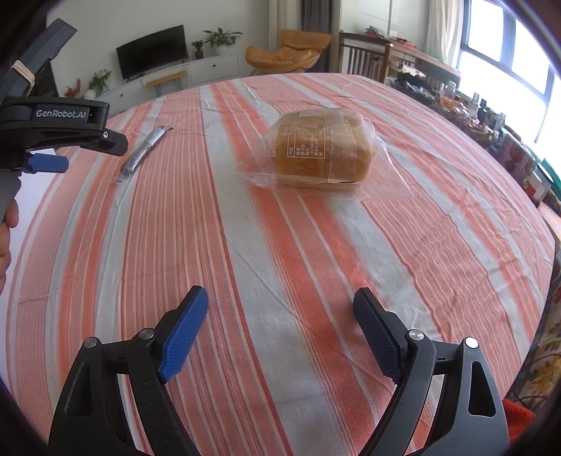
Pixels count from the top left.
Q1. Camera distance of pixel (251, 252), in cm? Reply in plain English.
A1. Depth: 14.0cm.

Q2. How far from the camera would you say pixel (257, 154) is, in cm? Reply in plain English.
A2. That's 21.1cm.

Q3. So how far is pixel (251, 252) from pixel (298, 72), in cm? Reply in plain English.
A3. Straight line: 197.7cm.

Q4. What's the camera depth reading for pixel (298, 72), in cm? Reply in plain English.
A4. Close to 151.2cm.

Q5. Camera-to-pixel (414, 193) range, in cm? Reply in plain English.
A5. I'd estimate 17.5cm.

